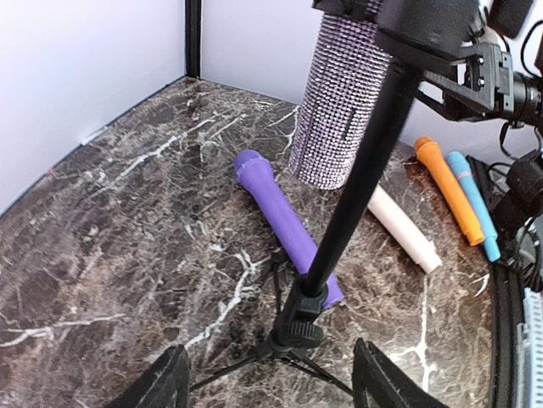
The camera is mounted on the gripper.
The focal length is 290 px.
The remaining forward travel before the fingers are even with the microphone @ <349, 65> is 7.0 cm.
The left-right offset of the microphone @ <349, 65> with respect to the end effector is 3.6 cm to the right.
